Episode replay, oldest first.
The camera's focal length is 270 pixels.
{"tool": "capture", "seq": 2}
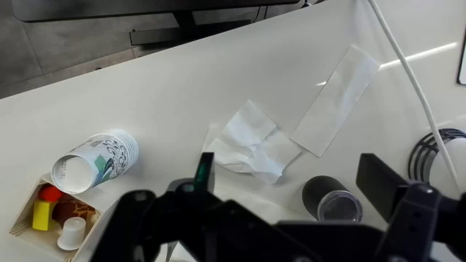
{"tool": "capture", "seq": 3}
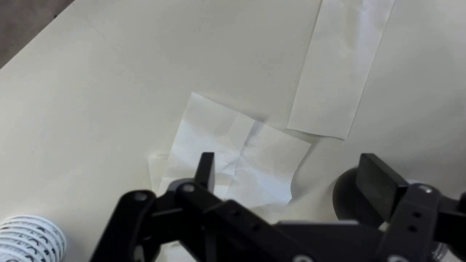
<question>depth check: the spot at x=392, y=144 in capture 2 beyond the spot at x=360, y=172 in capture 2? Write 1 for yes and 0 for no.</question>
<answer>1</answer>
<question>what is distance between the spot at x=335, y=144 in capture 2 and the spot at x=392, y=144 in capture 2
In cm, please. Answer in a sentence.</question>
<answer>The spot at x=335, y=144 in capture 2 and the spot at x=392, y=144 in capture 2 sit about 13.1 cm from each other.</answer>
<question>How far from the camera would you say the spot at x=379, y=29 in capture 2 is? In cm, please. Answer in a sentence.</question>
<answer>The range from the camera to the spot at x=379, y=29 in capture 2 is 55.5 cm.</answer>
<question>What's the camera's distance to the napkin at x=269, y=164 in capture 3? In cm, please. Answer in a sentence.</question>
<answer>The napkin at x=269, y=164 in capture 3 appears at a camera distance of 34.2 cm.</answer>
